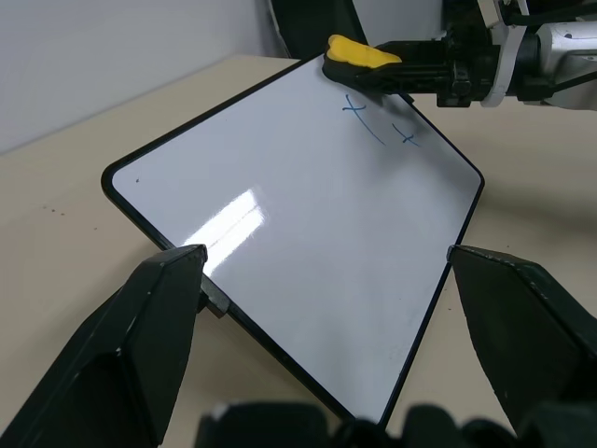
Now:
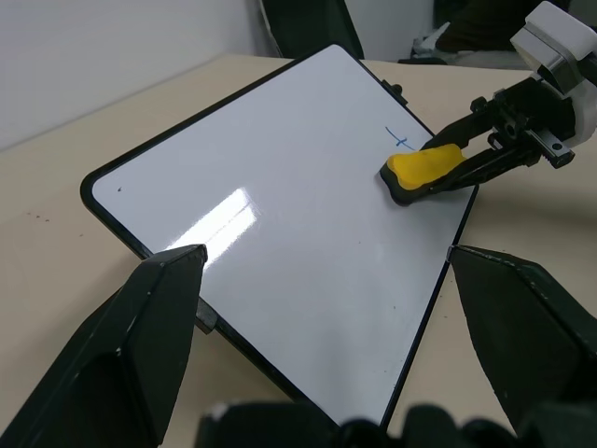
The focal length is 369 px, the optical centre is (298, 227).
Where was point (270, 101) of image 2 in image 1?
[280, 100]
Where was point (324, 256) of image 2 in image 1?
[331, 249]
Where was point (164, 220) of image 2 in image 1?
[179, 212]
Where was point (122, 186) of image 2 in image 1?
[140, 177]
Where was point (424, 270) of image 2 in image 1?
[429, 266]
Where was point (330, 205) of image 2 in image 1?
[338, 201]
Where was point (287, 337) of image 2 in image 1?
[296, 326]
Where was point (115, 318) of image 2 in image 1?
on the gripper
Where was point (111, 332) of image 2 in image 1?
on the gripper
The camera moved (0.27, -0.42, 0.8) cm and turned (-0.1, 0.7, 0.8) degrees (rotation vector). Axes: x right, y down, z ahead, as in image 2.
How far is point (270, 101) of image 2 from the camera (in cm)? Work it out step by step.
In image 1: (280, 100)
Lens distortion: small
Corrected for the turn = (280, 100) rotated by (0.1, -0.7, -0.8) degrees = (274, 99)
Disparity in x = 274 - 270 = 4 px, too small to triangulate
Estimated depth ≈ 27.8 cm
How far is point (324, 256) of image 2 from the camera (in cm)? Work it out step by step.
In image 1: (331, 249)
Lens distortion: small
Corrected for the turn = (331, 249) rotated by (0.1, -0.7, -0.8) degrees = (327, 248)
Disparity in y = 248 - 256 = -8 px, too small to triangulate
Estimated depth ≈ 23.4 cm
